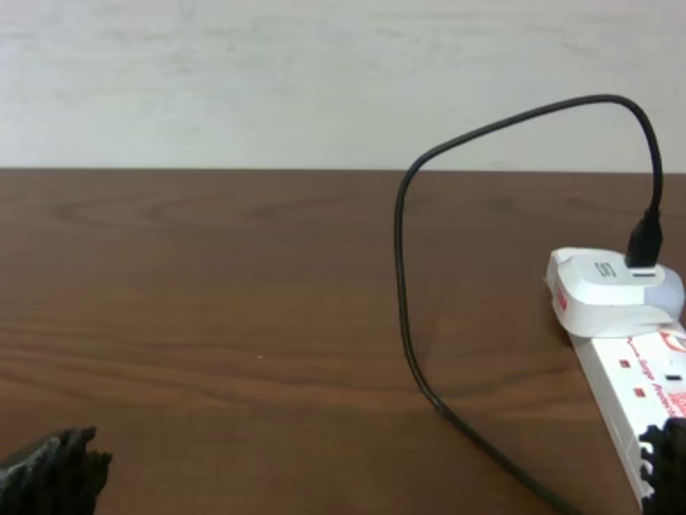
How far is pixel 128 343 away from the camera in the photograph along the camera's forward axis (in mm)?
378

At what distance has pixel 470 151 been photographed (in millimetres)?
589

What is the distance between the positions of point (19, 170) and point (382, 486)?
577 millimetres

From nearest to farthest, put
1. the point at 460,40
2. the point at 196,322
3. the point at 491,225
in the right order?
the point at 196,322 → the point at 491,225 → the point at 460,40

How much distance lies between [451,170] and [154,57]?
1.059 feet

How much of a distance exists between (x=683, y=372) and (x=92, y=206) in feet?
1.718

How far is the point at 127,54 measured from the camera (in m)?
0.568

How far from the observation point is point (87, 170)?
25.42 inches

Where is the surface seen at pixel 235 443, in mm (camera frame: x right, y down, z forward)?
(-57, 100, 299)

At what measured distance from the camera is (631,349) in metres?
0.308

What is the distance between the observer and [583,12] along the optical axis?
514mm

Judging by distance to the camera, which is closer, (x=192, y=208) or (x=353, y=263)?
(x=353, y=263)

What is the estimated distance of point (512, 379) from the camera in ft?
1.067

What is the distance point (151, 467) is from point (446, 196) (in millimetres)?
362

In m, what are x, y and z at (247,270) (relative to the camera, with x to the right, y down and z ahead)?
(-0.075, 0.011, 0.446)

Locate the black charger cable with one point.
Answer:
[401,261]

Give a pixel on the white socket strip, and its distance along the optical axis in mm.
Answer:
(669, 372), 290 mm

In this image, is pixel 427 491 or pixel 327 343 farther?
pixel 327 343

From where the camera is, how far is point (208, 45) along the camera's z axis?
1.833ft
